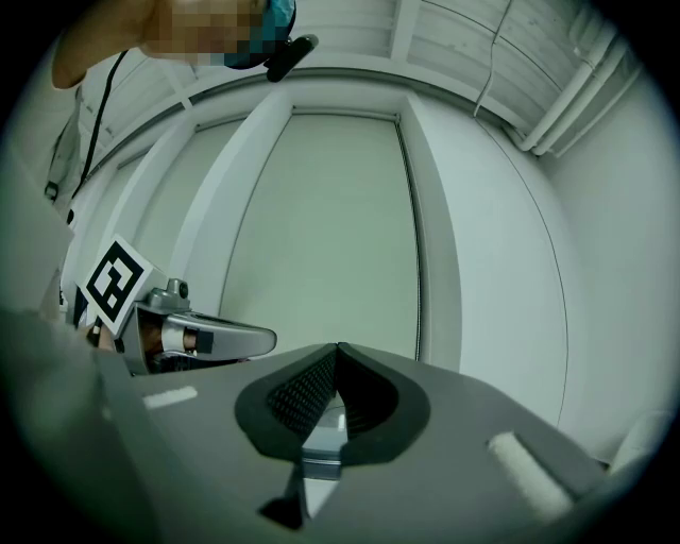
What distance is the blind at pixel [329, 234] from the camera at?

Maybe 0.590 metres.

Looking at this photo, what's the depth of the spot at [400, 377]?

I'd estimate 0.061 metres.

